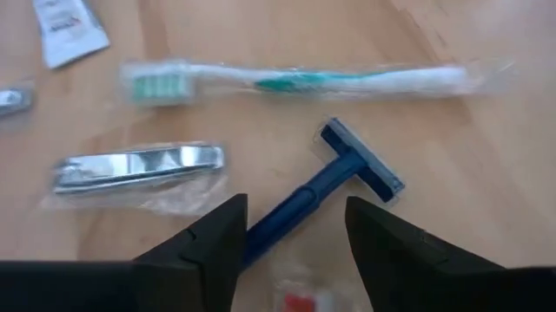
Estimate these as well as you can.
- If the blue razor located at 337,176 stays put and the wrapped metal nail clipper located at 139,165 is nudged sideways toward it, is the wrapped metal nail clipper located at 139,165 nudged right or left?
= right
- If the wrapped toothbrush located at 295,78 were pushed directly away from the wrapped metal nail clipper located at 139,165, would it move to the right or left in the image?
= right
